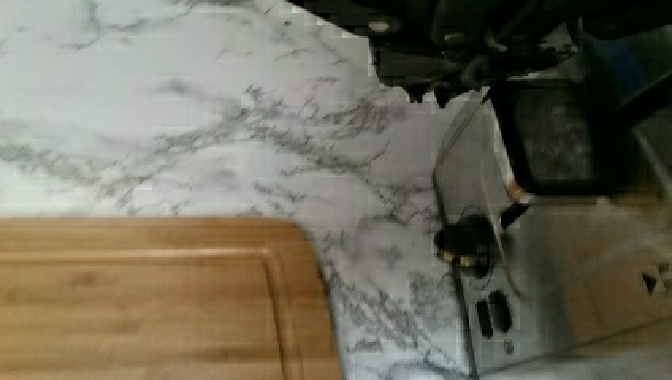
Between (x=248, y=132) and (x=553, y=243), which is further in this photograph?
(x=248, y=132)

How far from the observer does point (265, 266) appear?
23.9cm

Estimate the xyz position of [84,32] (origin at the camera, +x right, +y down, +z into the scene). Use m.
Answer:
(-0.164, -0.097, 0.311)

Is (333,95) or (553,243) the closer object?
(553,243)

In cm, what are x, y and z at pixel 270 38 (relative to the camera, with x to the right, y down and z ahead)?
(-4.9, -9.9, 33.0)

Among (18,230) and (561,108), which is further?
(18,230)

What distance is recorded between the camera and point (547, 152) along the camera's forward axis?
139 mm

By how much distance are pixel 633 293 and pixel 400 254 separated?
145 millimetres

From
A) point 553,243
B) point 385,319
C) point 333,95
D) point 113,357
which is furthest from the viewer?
point 333,95

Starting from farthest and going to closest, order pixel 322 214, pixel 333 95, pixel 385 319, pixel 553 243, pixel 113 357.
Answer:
pixel 333 95, pixel 322 214, pixel 385 319, pixel 113 357, pixel 553 243

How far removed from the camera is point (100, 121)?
11.15 inches

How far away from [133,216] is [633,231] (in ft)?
0.744

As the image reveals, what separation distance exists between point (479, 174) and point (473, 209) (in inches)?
0.68

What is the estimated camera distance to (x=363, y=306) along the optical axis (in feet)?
0.829

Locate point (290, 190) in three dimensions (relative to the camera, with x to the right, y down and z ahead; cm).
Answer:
(-3.0, 0.3, 27.8)

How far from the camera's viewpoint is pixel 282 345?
223mm

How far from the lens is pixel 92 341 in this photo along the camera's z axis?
0.697 feet

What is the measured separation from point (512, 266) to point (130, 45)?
0.264m

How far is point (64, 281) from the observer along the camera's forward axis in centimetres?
22.2

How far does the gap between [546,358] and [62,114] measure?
10.87 inches

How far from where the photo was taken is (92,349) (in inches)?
8.31

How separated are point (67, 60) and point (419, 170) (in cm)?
22.5

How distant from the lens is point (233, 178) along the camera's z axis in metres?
0.277
